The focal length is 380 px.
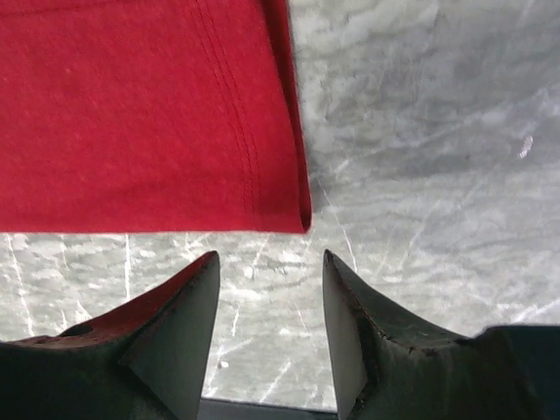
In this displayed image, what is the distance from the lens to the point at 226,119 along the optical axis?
0.521ft

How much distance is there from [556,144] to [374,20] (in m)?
0.086

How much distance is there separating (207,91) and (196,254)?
103mm

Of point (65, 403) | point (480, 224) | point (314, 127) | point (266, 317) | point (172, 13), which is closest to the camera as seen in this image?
point (65, 403)

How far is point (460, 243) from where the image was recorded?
187 mm

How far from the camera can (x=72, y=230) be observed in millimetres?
216

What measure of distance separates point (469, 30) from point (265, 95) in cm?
7.3

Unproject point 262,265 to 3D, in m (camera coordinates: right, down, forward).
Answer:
(-0.010, 0.032, 0.220)

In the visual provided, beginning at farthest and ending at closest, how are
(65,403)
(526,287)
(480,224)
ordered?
1. (526,287)
2. (480,224)
3. (65,403)

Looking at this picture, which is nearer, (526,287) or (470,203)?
(470,203)

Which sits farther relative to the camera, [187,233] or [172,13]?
[187,233]

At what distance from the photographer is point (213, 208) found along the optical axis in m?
0.189

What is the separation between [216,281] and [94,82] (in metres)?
0.092

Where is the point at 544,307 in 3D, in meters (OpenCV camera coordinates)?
(0.147, 0.054, 0.209)

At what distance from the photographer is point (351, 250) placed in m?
0.201

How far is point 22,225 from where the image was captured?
0.720 feet

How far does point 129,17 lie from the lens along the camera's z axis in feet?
0.442

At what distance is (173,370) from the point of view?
8.9 centimetres

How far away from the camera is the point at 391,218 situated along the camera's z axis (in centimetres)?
18.3

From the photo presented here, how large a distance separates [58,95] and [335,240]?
141mm

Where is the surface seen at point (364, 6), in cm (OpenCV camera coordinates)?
(2.8, -6.7, 12.5)

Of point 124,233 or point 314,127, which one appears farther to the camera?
point 124,233

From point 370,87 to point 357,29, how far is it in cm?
2.1
